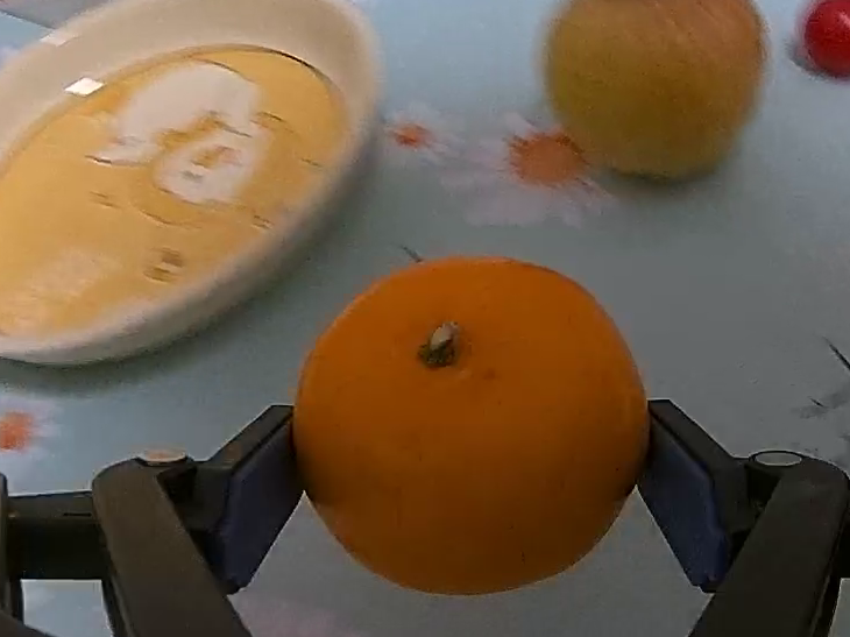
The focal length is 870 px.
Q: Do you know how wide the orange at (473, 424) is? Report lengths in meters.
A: 0.054 meters
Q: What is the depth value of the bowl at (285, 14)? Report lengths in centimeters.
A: 35.3 centimeters
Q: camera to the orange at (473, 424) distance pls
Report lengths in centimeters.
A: 11.9 centimeters
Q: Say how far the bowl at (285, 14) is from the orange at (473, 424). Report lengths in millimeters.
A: 272 millimeters
